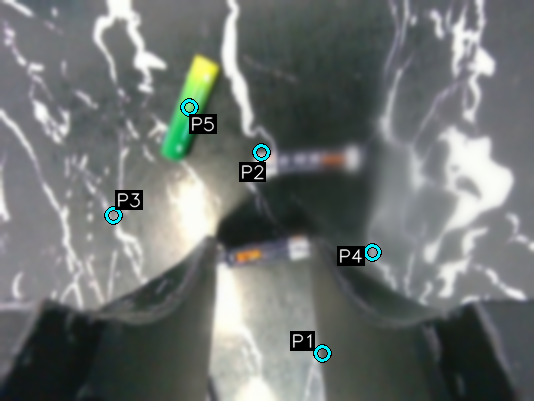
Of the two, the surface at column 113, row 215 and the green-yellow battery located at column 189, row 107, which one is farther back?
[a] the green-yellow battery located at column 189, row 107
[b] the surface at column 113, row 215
[b] the surface at column 113, row 215
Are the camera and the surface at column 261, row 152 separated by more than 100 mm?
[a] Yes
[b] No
[a] Yes
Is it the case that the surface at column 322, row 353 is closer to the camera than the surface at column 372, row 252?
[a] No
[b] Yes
[b] Yes
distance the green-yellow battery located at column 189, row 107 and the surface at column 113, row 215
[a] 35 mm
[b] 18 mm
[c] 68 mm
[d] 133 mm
[c] 68 mm
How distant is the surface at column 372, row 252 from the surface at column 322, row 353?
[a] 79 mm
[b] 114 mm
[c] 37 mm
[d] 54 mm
[d] 54 mm
